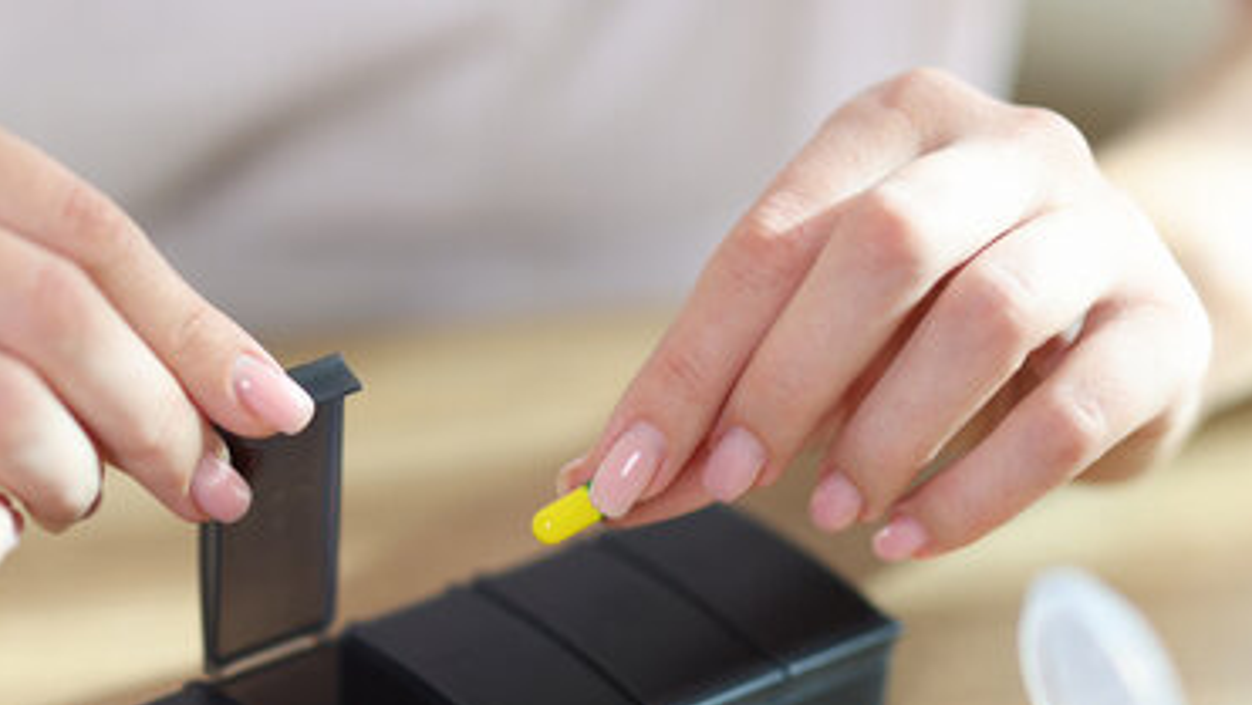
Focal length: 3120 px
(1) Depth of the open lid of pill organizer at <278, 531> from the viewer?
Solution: 50.4 centimeters.
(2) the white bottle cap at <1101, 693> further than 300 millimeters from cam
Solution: Yes.
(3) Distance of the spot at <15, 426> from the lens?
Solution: 44.9 centimeters.
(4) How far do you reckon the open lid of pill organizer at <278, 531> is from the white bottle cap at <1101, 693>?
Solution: 14.4 centimeters.
